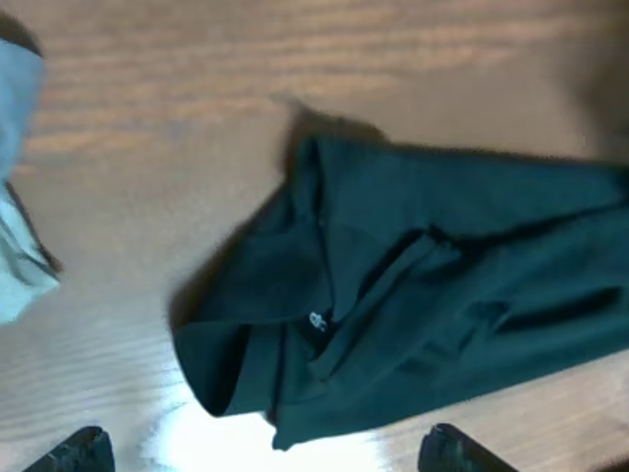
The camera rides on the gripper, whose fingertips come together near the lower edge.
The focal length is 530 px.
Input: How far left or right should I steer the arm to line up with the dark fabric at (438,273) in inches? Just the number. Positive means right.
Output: 5
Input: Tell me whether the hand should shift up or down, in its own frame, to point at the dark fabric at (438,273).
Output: down
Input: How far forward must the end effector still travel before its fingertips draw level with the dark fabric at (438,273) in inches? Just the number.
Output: 11
